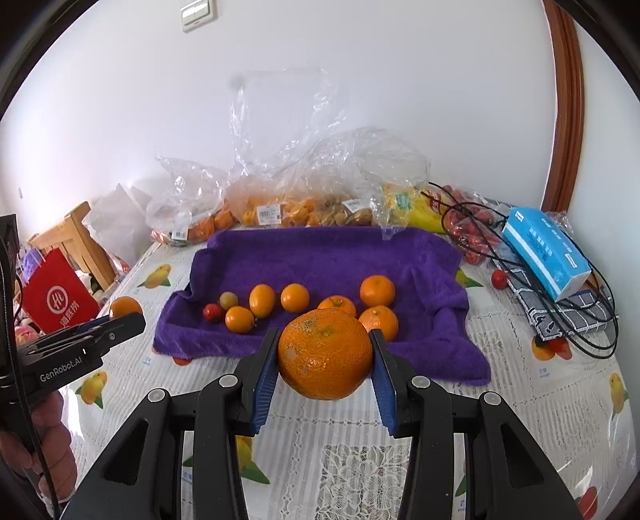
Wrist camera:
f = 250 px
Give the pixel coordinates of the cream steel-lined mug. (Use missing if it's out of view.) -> missing
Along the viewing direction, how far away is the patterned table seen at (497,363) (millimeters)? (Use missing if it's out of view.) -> 209
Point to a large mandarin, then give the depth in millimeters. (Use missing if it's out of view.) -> (325,354), 90 mm
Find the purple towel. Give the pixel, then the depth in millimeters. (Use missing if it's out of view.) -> (332,260), 363 mm
